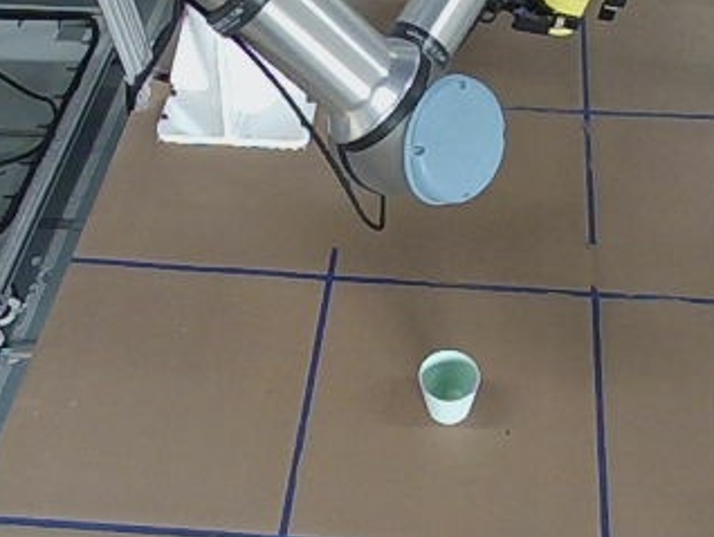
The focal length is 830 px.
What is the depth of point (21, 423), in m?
1.111
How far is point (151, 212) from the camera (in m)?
1.326
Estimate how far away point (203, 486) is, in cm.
106.1
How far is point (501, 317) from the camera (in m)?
1.213
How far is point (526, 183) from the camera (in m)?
1.366
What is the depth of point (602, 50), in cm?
156.2
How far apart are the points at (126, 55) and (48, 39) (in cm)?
158.6
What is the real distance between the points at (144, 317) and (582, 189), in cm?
71.1
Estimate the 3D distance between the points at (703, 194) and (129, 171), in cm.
94.8
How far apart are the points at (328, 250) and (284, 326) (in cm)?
15.3
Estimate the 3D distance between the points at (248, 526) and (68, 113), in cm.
190.9
